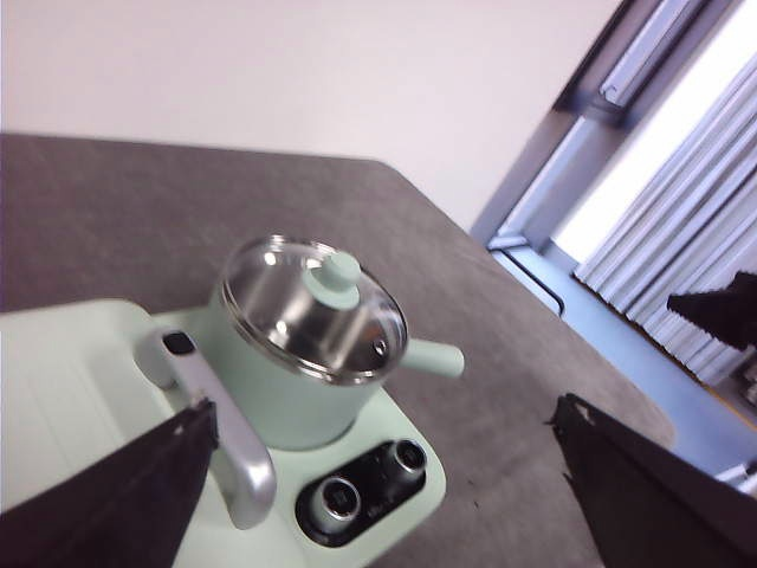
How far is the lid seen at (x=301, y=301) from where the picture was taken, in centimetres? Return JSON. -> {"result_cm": 39.5}
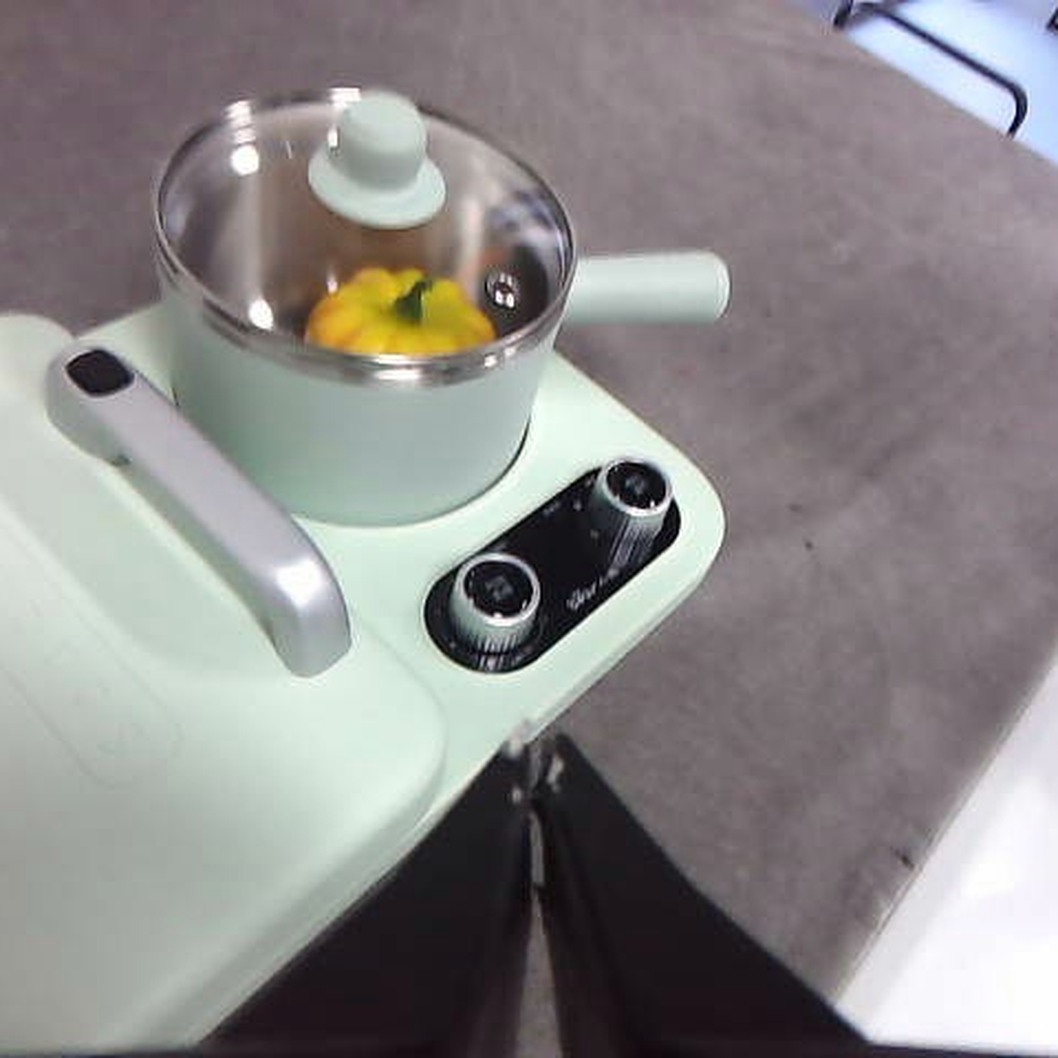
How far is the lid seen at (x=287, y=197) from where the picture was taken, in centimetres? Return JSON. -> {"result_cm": 39.1}
